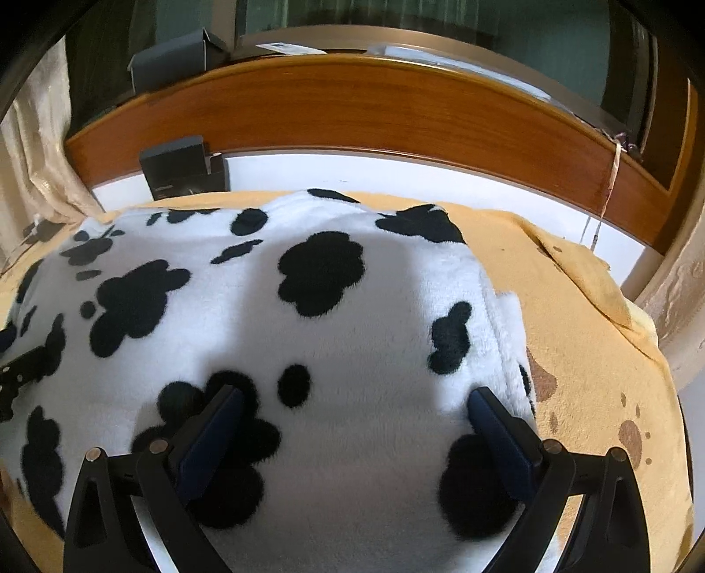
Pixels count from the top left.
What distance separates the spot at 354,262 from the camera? 0.157 m.
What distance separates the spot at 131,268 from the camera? 0.160 m.
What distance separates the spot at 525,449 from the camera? 0.066 m.
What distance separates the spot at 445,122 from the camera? 0.246 m.
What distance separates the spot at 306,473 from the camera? 0.089 m.
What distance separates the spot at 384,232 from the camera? 0.182 m.
